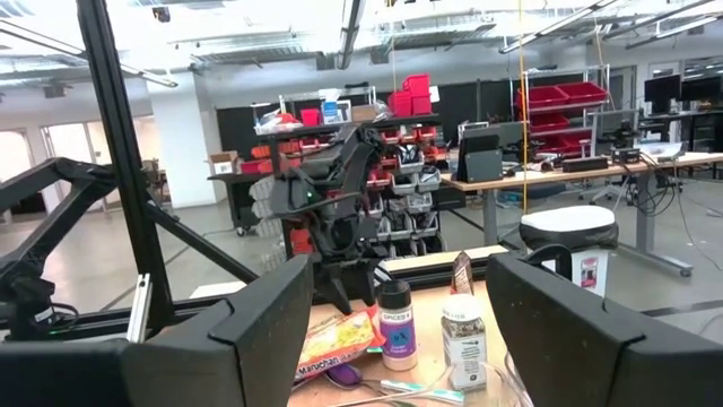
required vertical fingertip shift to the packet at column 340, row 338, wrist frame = down: 29.3 cm
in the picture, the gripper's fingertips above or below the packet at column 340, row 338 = above
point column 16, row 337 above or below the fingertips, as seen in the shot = below
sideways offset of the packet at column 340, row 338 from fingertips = left: 4.3 cm
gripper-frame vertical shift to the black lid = down: 21.5 cm
